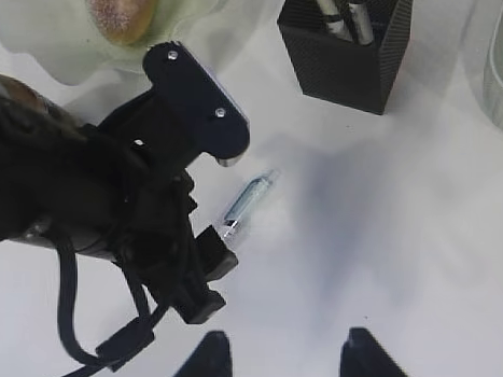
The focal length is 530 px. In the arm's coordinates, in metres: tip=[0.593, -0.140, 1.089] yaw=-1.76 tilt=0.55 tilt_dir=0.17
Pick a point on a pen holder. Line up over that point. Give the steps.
Pen holder: pixel (345, 61)
Where the gripper would land: (355, 296)
Gap right in the image ≈ -0.001 m
Gap up in the image ≈ 0.163 m
Image right, in the arm's axes = (cos(yaw), sin(yaw)) = (cos(-1.76), sin(-1.76)) = (-0.188, -0.982)
Image up, in the arm's axes = (-sin(yaw), cos(yaw)) = (0.982, -0.188)
Move = gap right * image right + gap up * image up = -0.001 * (-0.188, -0.982) + 0.163 * (0.982, -0.188) = (0.160, -0.030) m
Target = tip + move = (0.593, -0.140) + (0.160, -0.030) = (0.753, -0.170) m
Length of the move = sqrt(0.160^2 + (-0.030)^2) = 0.163 m
Lined up before moving (within 0.02 m)? 0.163 >= 0.02, so no
